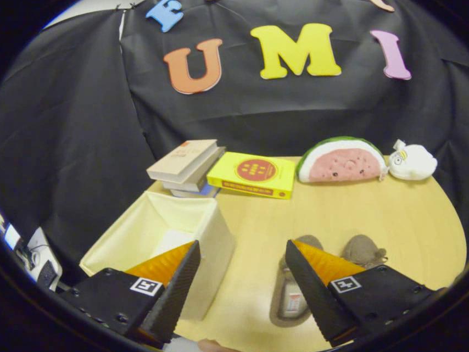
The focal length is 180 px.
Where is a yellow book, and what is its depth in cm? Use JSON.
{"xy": [253, 175], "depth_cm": 54.9}
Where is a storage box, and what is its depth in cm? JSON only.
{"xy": [154, 222], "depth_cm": 34.6}
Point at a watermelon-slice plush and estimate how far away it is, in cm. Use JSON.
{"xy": [341, 162], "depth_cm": 48.8}
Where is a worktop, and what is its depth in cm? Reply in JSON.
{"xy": [357, 210], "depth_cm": 39.7}
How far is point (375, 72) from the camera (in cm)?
53.3
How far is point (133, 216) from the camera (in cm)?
30.0
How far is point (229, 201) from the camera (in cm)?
52.3
